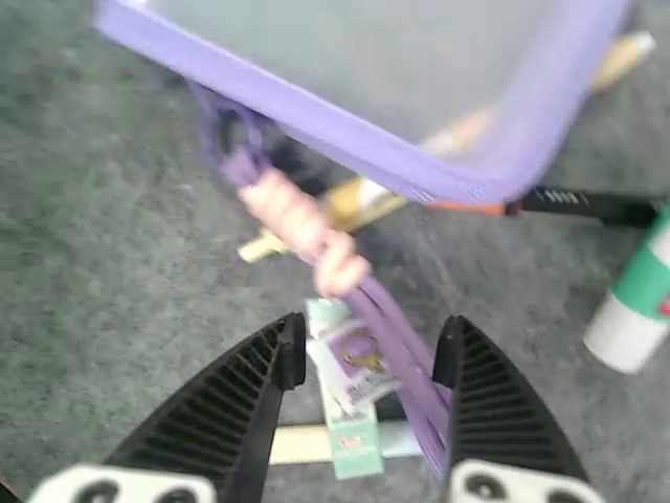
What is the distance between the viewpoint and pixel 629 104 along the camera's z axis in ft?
0.528

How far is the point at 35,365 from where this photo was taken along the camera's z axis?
16.9 cm

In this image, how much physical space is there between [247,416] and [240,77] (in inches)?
3.65

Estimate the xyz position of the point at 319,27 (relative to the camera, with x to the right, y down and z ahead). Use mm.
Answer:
(-8, -71, 151)

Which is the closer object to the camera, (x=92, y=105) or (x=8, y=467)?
(x=92, y=105)

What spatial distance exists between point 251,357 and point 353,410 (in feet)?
0.201

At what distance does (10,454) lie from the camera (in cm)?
17.6

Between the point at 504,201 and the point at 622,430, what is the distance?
109mm

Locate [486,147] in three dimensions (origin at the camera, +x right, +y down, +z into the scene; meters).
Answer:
(0.046, -0.034, 0.155)

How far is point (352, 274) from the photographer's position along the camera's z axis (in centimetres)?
14.2

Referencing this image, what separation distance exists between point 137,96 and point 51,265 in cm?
6.5

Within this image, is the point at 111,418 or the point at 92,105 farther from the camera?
the point at 111,418

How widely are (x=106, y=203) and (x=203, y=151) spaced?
0.037 metres

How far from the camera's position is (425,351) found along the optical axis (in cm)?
15.0

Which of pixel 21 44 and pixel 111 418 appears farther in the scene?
pixel 111 418

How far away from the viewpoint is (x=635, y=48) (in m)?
0.150

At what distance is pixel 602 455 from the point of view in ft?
0.619

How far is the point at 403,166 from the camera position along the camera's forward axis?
136mm

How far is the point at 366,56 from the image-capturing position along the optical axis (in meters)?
0.153

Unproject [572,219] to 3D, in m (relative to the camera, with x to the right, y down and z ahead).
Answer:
(0.081, -0.012, 0.168)

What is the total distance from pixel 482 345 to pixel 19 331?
15.6 centimetres
